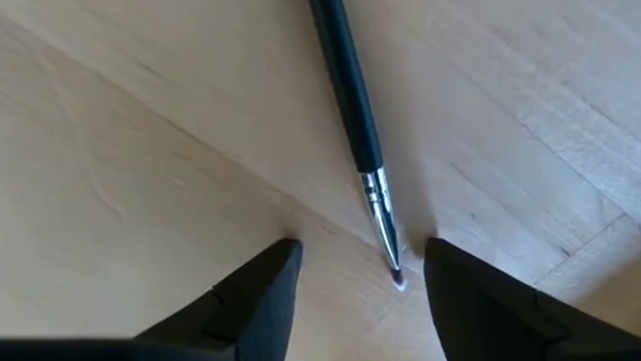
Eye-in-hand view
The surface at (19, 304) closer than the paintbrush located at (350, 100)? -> No
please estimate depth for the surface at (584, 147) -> About 9.4 cm
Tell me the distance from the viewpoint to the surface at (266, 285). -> About 7.7 cm
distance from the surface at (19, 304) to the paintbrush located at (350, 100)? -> About 10.8 cm
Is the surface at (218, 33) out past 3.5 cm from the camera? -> Yes
